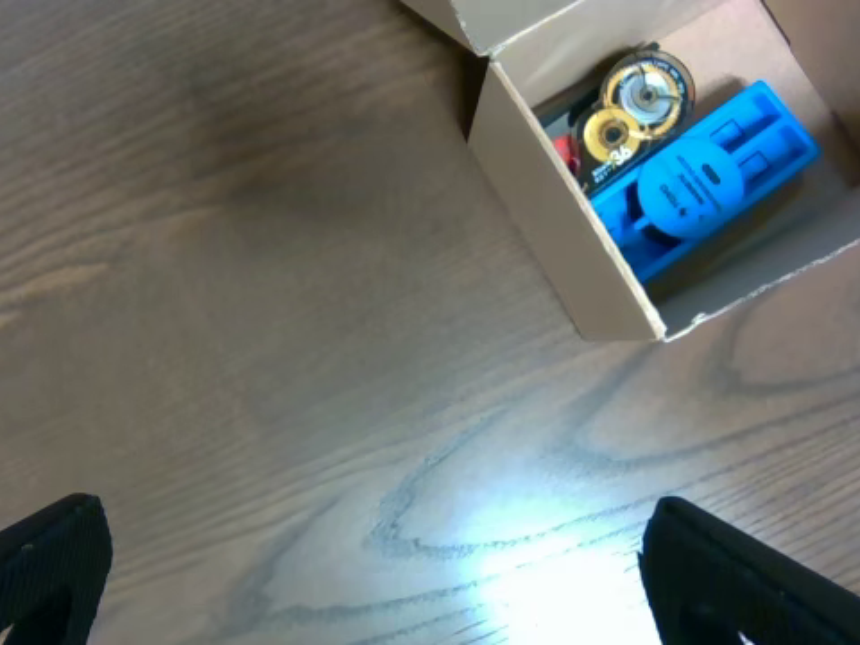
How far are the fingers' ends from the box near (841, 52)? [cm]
About 36.4 cm straight-line.
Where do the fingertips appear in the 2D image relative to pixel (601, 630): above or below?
The fingertips appear above pixel (601, 630) in the 2D image.
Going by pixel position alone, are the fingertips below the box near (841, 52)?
Yes.
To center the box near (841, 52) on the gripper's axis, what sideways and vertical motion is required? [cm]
Move 24.5 cm right and 6.7 cm up.
